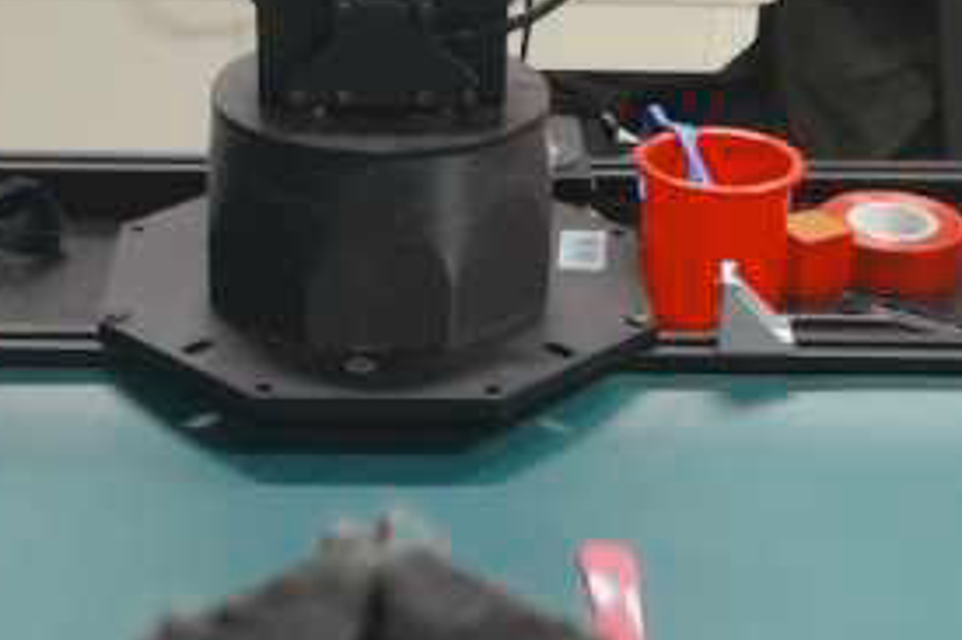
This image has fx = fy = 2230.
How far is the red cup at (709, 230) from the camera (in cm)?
83.6
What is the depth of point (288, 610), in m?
0.102
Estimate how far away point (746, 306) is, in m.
0.817
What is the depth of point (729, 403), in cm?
79.4
